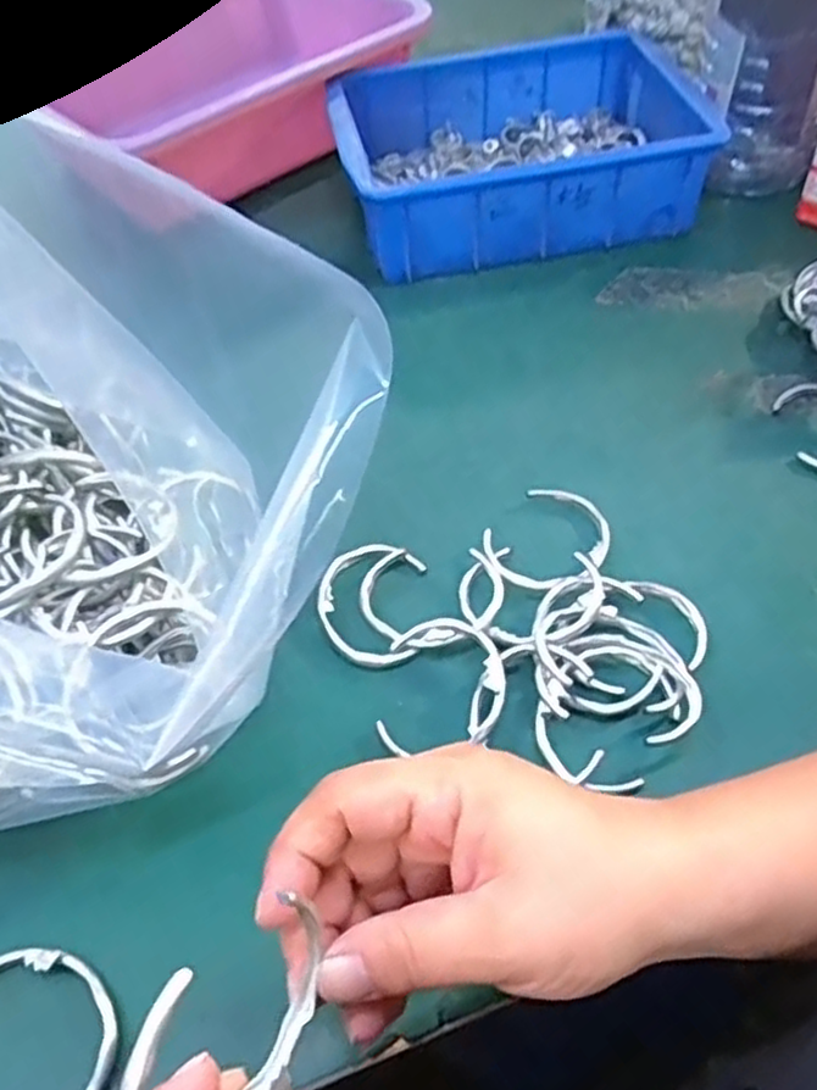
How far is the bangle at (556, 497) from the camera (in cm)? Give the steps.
Opposite edges: (482, 540), (611, 540)
Physical size ≈ 6.5 cm
Apparent size = 611 − 482 = 129 px
Focal length ≈ 820 px
Distance = focal length × physical size ÷ apparent size = 820 × 6.5 ÷ 129 = 41.3 cm
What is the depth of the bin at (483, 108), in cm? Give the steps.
Opposite edges: (350, 181), (723, 120)
Physical size ≈ 27.0 cm
Apparent size = √((723 − 350)² + (181 − 120)²) = 378 px
Distance = focal length × physical size ÷ apparent size = 820 × 27.0 ÷ 378 = 58.6 cm
